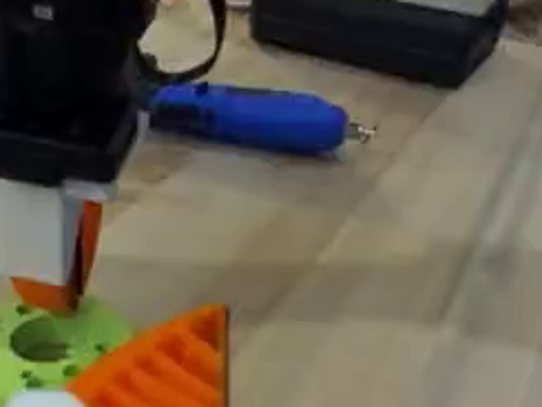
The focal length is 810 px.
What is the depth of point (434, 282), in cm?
50.7
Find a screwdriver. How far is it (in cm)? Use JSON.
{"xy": [242, 116], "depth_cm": 62.5}
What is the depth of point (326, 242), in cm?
53.9
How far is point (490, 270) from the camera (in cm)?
52.3
